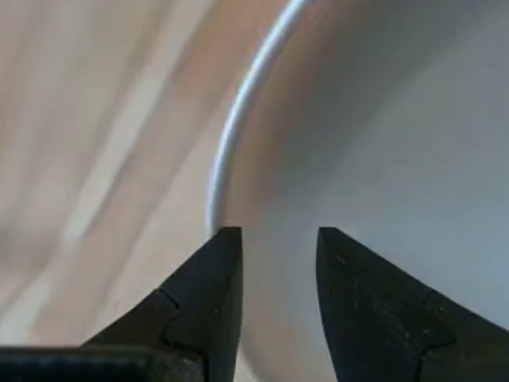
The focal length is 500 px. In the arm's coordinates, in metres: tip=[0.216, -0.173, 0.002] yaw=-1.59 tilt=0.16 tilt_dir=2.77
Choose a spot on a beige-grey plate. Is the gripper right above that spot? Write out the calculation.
Beige-grey plate: at (479, 115)
Where the gripper would land: (283, 211)
Error right in the image: about 0.043 m
Error up in the image: about 0.025 m
Image right, in the arm's axes = (cos(yaw), sin(yaw)) = (cos(-1.59), sin(-1.59)) = (-0.019, -1.000)
Image up, in the arm's axes = (-sin(yaw), cos(yaw)) = (1.000, -0.019)
Move = error right * image right + error up * image up = 0.043 * (-0.019, -1.000) + 0.025 * (1.000, -0.019) = (0.024, -0.043) m
Goal = tip + move = (0.216, -0.173) + (0.024, -0.043) = (0.240, -0.216) m
Length of the move = sqrt(0.024^2 + (-0.043)^2) = 0.049 m
Lined up (within 0.02 m)? 0.049 >= 0.02, so no
